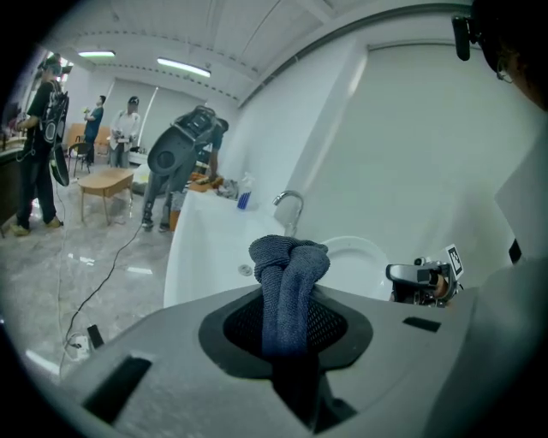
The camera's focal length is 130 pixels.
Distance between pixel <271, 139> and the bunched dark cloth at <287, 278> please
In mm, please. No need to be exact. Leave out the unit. 1318
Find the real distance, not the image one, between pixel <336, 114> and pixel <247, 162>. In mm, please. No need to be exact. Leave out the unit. 1076
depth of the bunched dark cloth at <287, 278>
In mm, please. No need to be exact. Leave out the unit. 81
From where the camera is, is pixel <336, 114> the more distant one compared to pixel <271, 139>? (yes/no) no
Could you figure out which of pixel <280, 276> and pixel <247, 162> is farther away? pixel <247, 162>
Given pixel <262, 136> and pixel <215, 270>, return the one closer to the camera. pixel <215, 270>
